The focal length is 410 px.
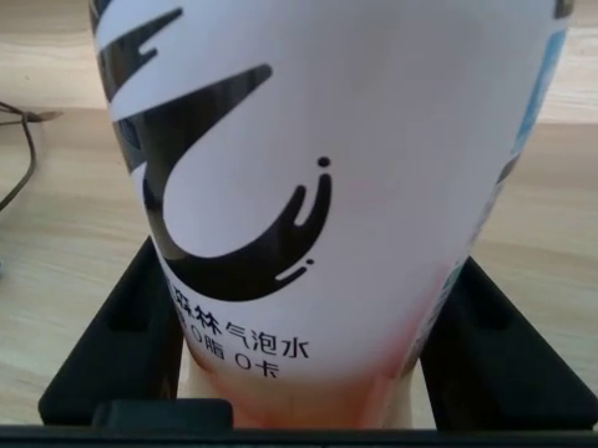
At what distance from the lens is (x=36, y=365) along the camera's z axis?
7.82 inches

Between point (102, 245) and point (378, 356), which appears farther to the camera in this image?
point (102, 245)

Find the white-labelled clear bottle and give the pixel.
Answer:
(329, 187)

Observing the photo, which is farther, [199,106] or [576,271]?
[576,271]

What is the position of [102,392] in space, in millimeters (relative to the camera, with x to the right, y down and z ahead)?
(-33, 28, 66)

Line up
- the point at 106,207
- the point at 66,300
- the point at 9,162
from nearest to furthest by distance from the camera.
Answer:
the point at 66,300, the point at 106,207, the point at 9,162

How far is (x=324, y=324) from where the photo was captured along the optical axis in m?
0.069

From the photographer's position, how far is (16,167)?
15.73 inches

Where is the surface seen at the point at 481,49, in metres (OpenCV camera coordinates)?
(0.021, -0.020, 0.048)

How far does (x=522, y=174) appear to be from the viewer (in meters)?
0.331

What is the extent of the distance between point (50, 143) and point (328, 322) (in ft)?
1.601

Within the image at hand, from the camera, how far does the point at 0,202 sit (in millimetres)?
324

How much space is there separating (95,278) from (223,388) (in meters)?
0.203

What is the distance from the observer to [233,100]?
5.0cm

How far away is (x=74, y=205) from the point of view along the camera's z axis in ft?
1.081

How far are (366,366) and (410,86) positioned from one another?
0.050 meters

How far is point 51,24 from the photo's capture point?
495 millimetres

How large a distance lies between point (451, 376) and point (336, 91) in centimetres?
6.5
